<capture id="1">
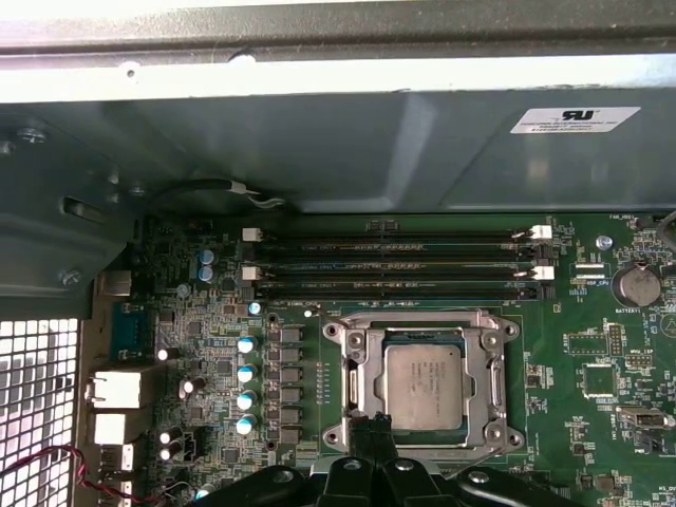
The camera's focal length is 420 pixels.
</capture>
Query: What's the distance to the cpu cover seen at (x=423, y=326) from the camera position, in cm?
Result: 22.1 cm.
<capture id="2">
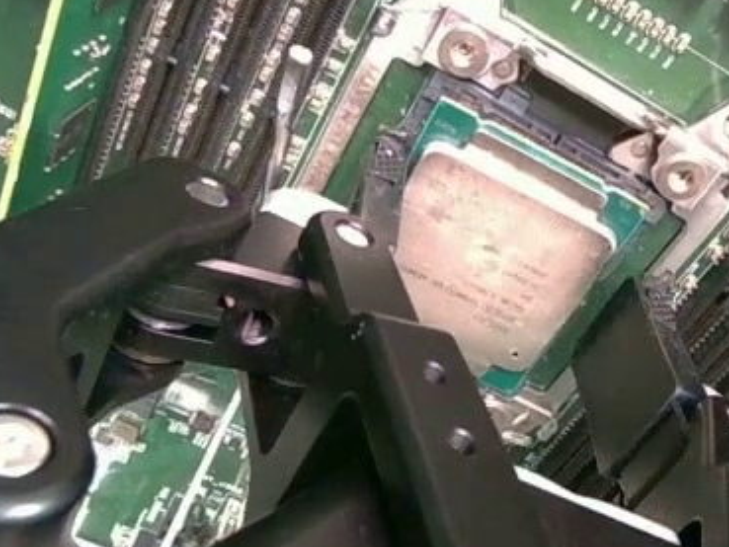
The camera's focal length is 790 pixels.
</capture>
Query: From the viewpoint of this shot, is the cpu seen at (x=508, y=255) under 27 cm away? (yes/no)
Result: yes
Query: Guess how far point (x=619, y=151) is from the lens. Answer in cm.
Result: Maybe 14.2 cm.
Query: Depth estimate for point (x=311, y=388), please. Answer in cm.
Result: About 10.5 cm from the camera.
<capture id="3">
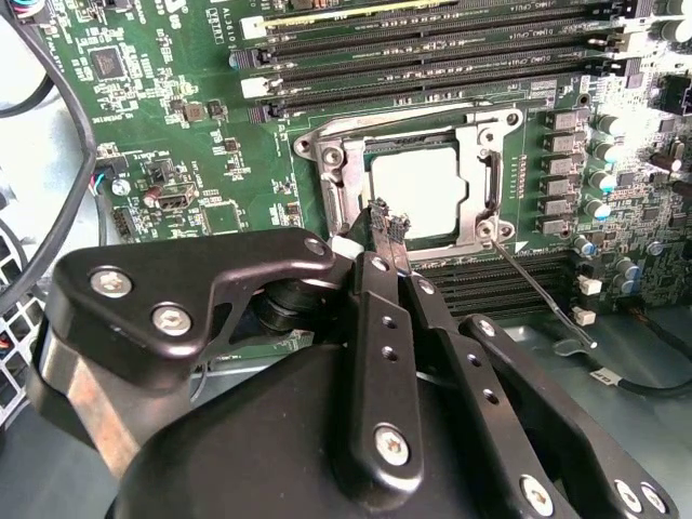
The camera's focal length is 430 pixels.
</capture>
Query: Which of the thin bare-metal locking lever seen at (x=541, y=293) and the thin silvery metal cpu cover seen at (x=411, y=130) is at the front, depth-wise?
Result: Pretty sure it's the thin silvery metal cpu cover.
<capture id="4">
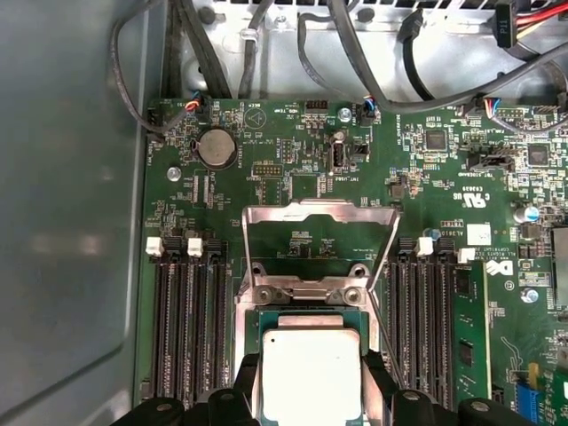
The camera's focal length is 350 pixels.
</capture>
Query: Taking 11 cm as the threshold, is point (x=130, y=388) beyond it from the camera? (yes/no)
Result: yes
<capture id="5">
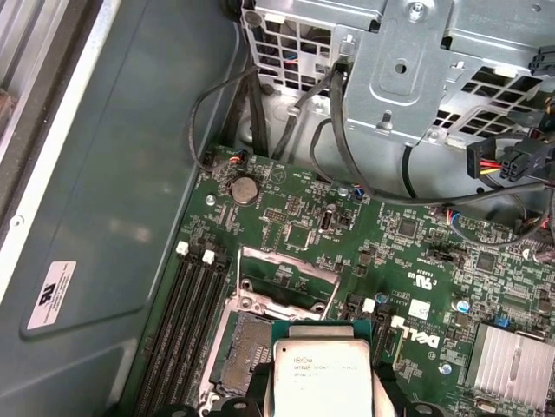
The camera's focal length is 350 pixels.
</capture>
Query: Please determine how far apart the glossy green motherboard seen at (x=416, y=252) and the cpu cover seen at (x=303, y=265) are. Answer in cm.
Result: Roughly 9.1 cm.
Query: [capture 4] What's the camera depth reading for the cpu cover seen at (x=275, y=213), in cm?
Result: 19.2 cm.
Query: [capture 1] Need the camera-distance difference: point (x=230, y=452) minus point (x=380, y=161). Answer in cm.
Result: Point (x=230, y=452) sits 6.1 cm further back.
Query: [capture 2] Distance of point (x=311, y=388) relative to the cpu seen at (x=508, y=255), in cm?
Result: Approximately 6.1 cm.
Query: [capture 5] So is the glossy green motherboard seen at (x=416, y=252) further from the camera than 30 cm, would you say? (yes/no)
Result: no
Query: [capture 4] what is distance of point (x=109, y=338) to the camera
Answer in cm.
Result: That's 16.1 cm.
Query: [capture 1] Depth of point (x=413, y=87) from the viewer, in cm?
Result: Maybe 8.2 cm.
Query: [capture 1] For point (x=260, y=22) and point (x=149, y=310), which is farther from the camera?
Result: That's point (x=149, y=310).
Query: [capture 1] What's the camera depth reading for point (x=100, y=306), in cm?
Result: I'd say 20.7 cm.
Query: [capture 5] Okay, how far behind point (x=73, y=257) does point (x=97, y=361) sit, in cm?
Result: Approximately 5.1 cm.
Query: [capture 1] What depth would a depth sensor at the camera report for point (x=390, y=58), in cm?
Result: 8.2 cm from the camera.
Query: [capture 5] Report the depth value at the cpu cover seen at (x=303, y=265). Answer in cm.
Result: Roughly 20.1 cm.
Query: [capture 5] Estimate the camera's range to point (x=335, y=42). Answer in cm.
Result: 18.4 cm or so.
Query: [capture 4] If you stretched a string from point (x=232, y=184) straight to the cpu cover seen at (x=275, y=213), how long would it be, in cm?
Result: About 2.9 cm, straight-line.
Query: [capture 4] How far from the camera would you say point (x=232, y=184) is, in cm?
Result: Its depth is about 19.4 cm.
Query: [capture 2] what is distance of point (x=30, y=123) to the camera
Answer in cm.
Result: Depth: 12.4 cm.
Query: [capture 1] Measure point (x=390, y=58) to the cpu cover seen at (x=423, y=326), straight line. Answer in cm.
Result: 16.2 cm
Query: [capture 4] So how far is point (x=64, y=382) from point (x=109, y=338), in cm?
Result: Straight line: 3.4 cm.
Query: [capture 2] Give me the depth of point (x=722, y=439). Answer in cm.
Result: The depth is 10.6 cm.
